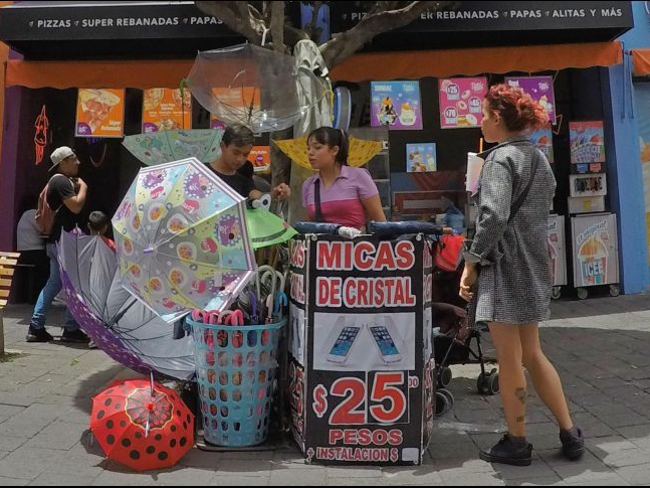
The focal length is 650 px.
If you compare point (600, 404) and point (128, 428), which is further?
point (600, 404)

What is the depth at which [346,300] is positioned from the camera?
338 centimetres

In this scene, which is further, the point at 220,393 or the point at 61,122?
the point at 61,122

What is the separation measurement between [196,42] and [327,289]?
5.30 metres

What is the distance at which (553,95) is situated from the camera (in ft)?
25.0

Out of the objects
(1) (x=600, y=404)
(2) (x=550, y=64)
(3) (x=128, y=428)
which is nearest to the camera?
(3) (x=128, y=428)

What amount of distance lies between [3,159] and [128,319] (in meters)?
4.88

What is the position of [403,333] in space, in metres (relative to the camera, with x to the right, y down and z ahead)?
(0.41, 0.46, 3.39)

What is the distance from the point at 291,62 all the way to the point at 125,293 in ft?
6.92

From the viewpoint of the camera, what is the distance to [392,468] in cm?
341

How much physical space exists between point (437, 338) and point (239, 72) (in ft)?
8.05

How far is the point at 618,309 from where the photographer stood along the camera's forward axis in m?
7.30

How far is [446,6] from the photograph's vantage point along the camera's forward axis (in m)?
7.33

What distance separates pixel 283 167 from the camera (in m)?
5.13

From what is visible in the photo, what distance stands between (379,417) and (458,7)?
18.1 ft

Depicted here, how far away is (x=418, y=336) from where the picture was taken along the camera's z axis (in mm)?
3402

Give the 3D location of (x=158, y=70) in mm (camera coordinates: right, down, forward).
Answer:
(-1953, -2023, 7643)

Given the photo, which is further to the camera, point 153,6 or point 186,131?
point 153,6

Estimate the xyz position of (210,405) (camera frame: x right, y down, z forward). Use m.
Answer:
(-0.64, 0.90, 3.63)

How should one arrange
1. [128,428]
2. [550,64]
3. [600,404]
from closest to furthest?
[128,428]
[600,404]
[550,64]

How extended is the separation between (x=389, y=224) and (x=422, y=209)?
5877mm

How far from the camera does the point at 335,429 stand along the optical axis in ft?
11.2

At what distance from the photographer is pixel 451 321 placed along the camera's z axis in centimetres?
440
